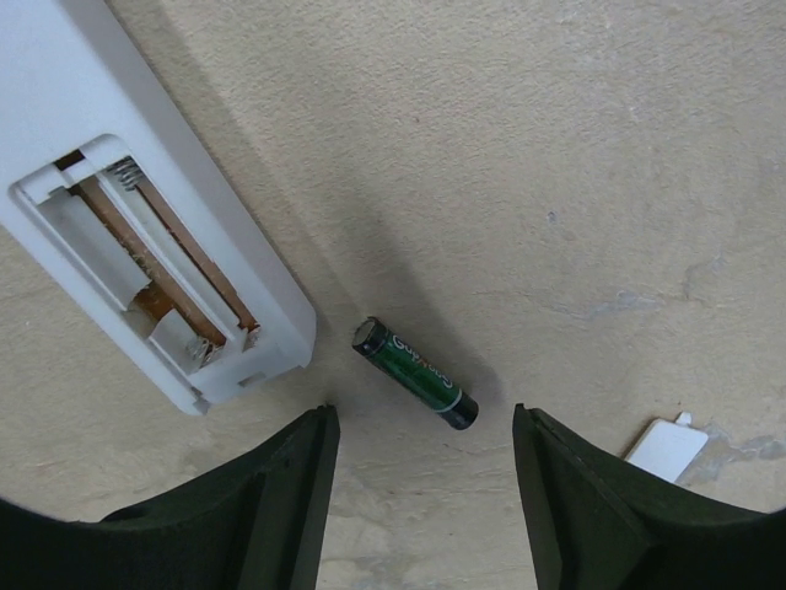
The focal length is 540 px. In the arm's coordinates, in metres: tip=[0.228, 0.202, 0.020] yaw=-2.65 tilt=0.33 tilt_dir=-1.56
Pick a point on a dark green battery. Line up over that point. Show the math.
Dark green battery: at (381, 344)
Where the gripper would land: (425, 396)
Gap right in the picture ≈ -0.012 m
Gap up in the picture ≈ 0.019 m
Picture right, in the arm's axes = (cos(yaw), sin(yaw)) = (cos(-2.65), sin(-2.65)) = (-0.882, -0.472)
Picture up, in the arm's axes = (-sin(yaw), cos(yaw)) = (0.472, -0.882)
Move = gap right × picture right + gap up × picture up = -0.012 × (-0.882, -0.472) + 0.019 × (0.472, -0.882) = (0.020, -0.011) m
Goal = tip + move = (0.228, 0.202) + (0.020, -0.011) = (0.248, 0.191) m
Distance to move = √(0.020² + (-0.011)²) = 0.023 m
Lined up before the move (within 0.02 m)? 0.023 ≥ 0.02, so no
